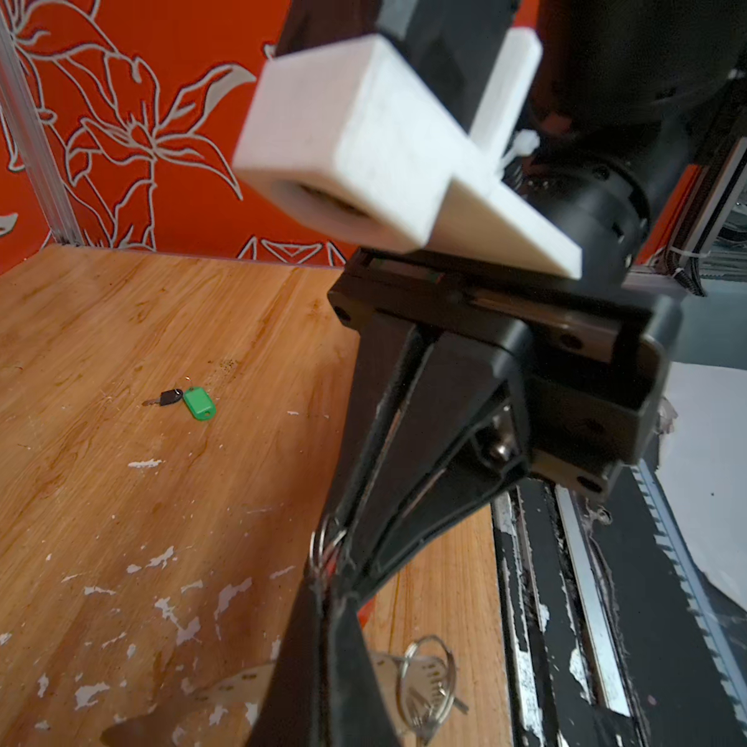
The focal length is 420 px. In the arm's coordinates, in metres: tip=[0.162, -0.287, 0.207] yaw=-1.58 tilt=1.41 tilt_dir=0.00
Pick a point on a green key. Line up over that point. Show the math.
Green key: pixel (197, 400)
Spot straight below the gripper: below the image
Error right in the image ≈ -0.134 m
Error up in the image ≈ 0.278 m
Image right, in the arm's axes = (cos(yaw), sin(yaw)) = (cos(-1.58), sin(-1.58)) = (-0.009, -1.000)
Image up, in the arm's axes = (-sin(yaw), cos(yaw)) = (1.000, -0.009)
Move = error right * image right + error up * image up = -0.134 * (-0.009, -1.000) + 0.278 * (1.000, -0.009) = (0.279, 0.131) m
Target = tip + move = (0.162, -0.287) + (0.279, 0.131) = (0.441, -0.156) m
Length of the move = sqrt(0.279^2 + 0.131^2) = 0.308 m
Lined up before the move (within 0.02 m)? 0.308 >= 0.02, so no
